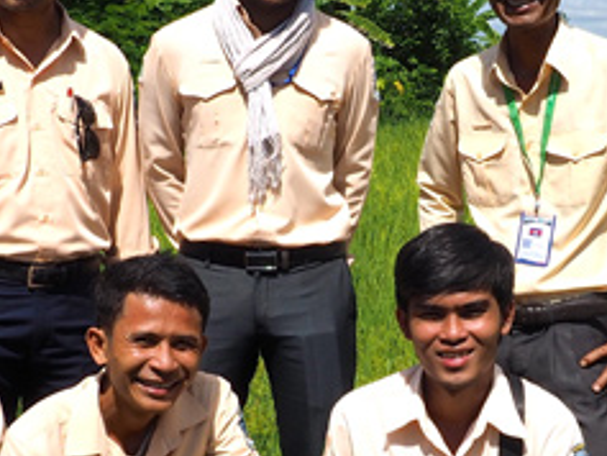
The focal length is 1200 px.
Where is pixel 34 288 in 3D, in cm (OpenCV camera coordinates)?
(-70, 16, 309)

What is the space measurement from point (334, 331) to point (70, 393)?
75cm

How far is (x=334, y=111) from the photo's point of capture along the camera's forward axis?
3280 mm

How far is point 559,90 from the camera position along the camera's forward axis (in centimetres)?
297

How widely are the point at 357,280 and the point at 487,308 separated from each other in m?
3.92

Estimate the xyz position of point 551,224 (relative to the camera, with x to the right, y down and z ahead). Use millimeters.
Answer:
(597, -8, 2933)

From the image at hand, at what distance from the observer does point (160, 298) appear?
8.46ft

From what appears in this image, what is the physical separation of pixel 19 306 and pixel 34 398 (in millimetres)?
294

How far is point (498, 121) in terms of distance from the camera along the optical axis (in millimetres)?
3039

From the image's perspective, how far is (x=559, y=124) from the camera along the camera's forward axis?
2.96m

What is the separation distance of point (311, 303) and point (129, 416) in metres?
0.65

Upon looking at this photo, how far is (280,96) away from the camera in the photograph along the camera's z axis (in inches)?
126

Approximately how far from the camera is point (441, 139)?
3210 millimetres

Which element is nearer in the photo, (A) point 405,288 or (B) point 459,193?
(A) point 405,288

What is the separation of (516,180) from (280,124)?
0.63 meters

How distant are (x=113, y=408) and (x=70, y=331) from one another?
1.66 feet

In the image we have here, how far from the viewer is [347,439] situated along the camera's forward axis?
2.62m

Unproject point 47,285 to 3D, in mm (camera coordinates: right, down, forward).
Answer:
(-673, 151, 3109)

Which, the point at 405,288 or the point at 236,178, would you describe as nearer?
the point at 405,288

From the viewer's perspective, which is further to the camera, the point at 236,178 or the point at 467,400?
the point at 236,178

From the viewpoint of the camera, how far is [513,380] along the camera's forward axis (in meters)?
2.68
